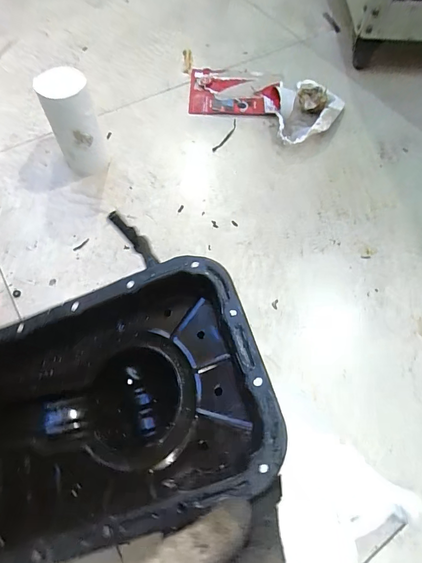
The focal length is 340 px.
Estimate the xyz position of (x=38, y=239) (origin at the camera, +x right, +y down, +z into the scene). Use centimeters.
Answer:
(-27.2, -6.6, 53.5)

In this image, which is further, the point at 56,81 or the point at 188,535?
the point at 56,81

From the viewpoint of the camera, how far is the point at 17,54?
29.62 inches

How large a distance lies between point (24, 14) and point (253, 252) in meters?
0.873

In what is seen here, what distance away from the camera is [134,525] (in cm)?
25.0

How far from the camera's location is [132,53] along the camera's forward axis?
73.1 centimetres

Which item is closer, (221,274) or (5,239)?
(221,274)

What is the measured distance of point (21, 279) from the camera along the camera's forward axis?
0.500 metres

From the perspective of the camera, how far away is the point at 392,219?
0.581 meters

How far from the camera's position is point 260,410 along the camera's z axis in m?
0.263

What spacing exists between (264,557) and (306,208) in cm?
48.9

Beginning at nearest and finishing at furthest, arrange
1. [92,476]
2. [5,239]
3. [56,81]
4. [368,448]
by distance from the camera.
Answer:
1. [92,476]
2. [368,448]
3. [56,81]
4. [5,239]

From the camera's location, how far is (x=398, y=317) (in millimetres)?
496

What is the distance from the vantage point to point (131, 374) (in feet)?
1.376

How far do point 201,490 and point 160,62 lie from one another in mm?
854

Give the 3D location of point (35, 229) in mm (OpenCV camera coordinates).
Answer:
(-281, -83, 546)

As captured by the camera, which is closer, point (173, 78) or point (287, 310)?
point (287, 310)

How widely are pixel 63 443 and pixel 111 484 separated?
63mm

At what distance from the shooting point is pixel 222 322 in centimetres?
30.0

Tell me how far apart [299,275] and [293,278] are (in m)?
0.012

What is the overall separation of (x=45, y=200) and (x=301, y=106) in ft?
1.739

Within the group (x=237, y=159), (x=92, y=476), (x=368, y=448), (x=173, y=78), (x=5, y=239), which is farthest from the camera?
(x=173, y=78)

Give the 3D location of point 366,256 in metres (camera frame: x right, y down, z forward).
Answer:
(0.247, -0.039, 0.542)
